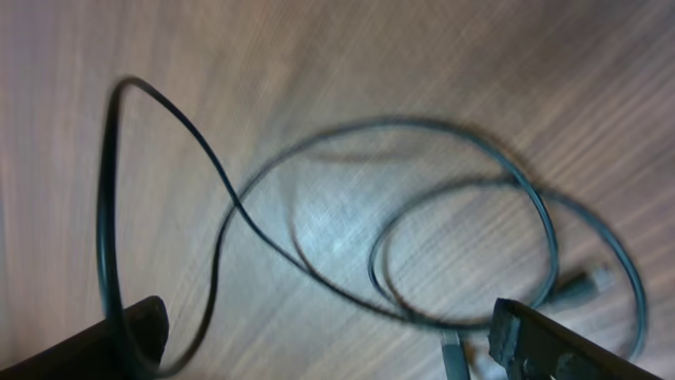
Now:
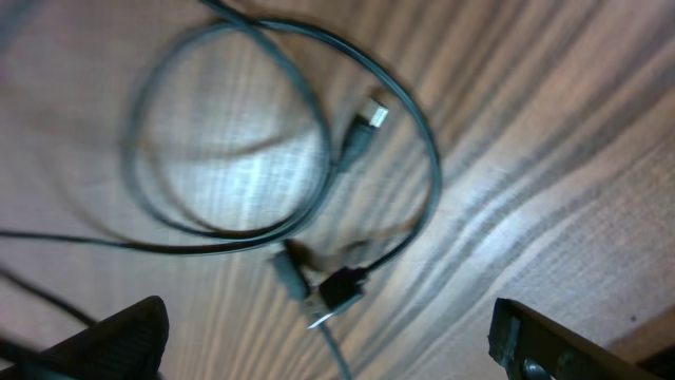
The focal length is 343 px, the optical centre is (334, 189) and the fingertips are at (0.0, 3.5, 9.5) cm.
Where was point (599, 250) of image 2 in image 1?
out of view
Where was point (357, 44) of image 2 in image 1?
[611, 231]
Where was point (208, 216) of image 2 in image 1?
[407, 292]
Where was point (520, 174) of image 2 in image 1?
out of view
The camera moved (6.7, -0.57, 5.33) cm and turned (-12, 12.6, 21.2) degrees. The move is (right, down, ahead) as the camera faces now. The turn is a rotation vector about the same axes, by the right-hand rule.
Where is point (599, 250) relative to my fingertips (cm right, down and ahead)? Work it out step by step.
Same point in image 1: out of view, so can't triangulate
Estimated depth ≈ 12.7 cm
Right of the camera ≈ 10.0 cm
Down from the camera ≈ 2.3 cm
Offset = (right, down, depth) - fingertips = (10.0, 2.3, 12.7) - (0.0, 3.5, 9.5) = (10.0, -1.2, 3.2) cm
Between the fingers? no
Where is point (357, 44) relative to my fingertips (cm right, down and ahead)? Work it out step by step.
Same point in image 1: (611, 231)
Lens distortion: small
Without the rotation = (611, 231) rotated by (12, -12.6, -21.2) degrees = (494, 80)
Shift in x = 494 - 357 = 137 px
Pixels from centre = 494 - 334 = 160 px
Depth = (focal length · move right - pixels from centre · move ahead) / shift = (343 · 6.7 - 160 · 5.33) / 137 = (2298.1 - 852.8) / 137 = 1445.3 / 137 = 10.5 cm
Right of the camera = (x - centre x) · depth / focal length = (357 - 334) · 10.5 / 343 = 0.7 cm
Down from the camera = (y - centre y) · depth / focal length = (44 - 189) · 10.5 / 343 = -4.4 cm
Offset = (right, down, depth) - fingertips = (0.7, -4.4, 10.5) - (0.0, 3.5, 9.5) = (0.7, -7.9, 1.0) cm
Between the fingers? no
